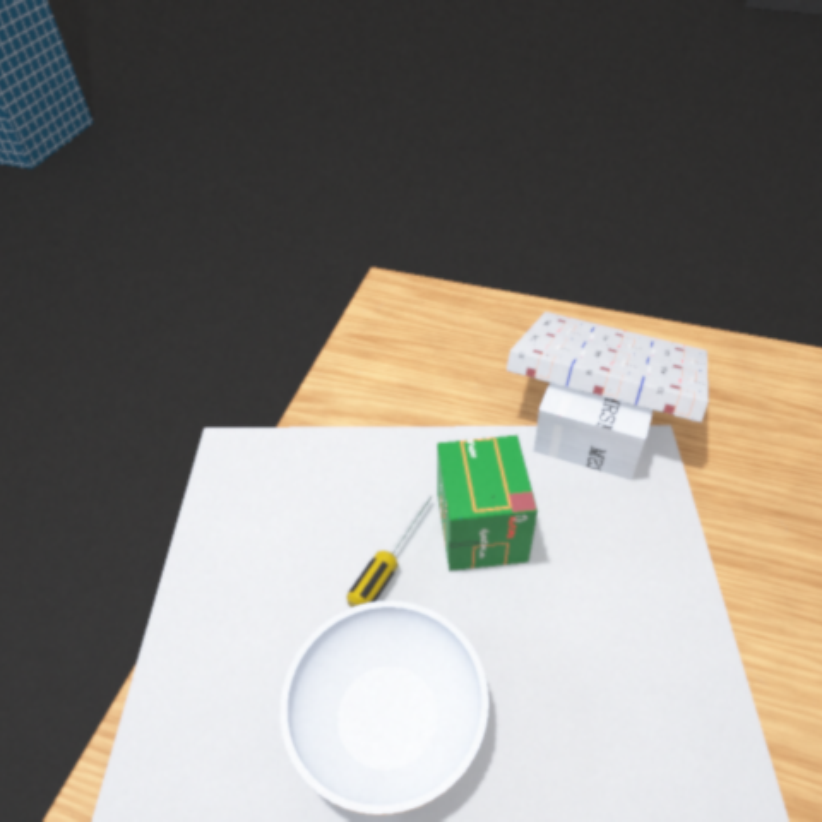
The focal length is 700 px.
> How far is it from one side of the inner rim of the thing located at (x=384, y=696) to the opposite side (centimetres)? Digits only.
11.1
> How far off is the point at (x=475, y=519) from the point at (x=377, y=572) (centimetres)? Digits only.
7.8
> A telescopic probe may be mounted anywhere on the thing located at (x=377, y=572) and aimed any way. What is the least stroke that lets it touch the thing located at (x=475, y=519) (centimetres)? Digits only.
0.4
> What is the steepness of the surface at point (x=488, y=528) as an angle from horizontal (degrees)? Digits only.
90
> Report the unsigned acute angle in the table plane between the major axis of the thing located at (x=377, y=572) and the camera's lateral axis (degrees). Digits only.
59
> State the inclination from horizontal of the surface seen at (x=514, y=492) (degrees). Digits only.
0
